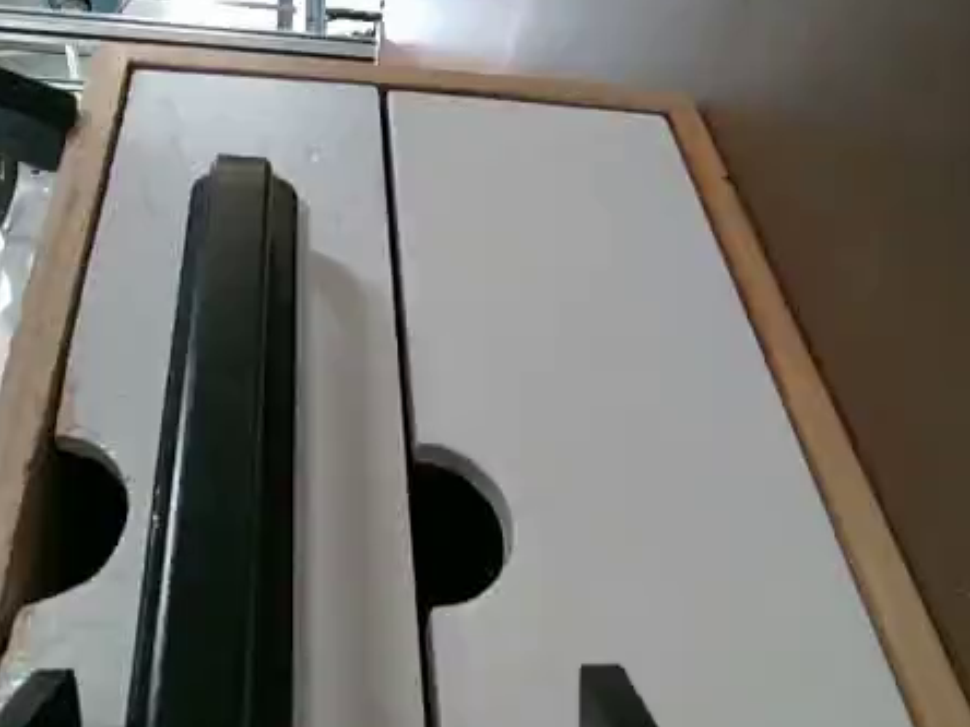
Q1. To line the hand up with the black handle at <204, 525>, how far left or right, and how far up or down? A rough figure will do. Tell me briefly.
A1. Just 0.02 meters to the left and 0.03 meters up.

